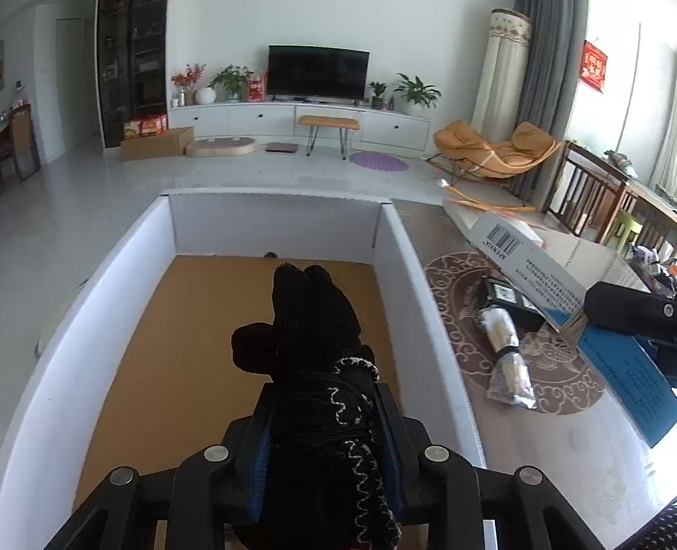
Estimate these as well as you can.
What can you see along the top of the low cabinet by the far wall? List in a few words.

Television, potted plants, red flowers, white vase

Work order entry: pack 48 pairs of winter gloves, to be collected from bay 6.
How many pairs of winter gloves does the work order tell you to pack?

The work order says to pack 48 pairs.

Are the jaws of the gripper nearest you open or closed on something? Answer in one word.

Closed

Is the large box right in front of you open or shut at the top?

Open at the top

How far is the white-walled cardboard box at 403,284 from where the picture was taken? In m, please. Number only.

0.31

